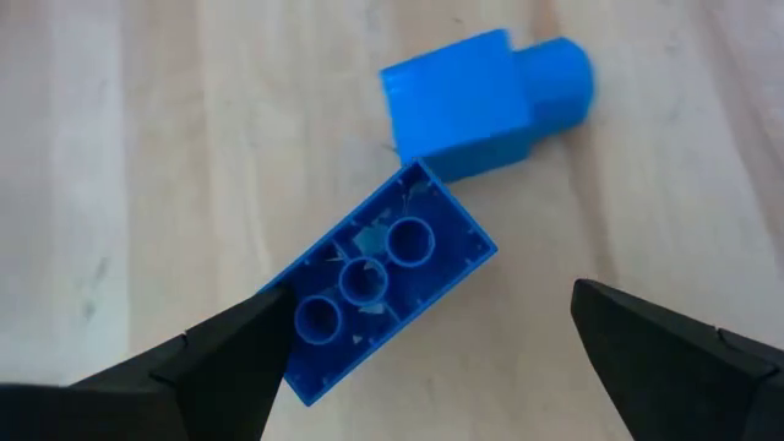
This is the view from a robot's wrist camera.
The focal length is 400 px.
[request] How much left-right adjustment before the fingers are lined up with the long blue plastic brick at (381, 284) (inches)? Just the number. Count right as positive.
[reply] -0.5
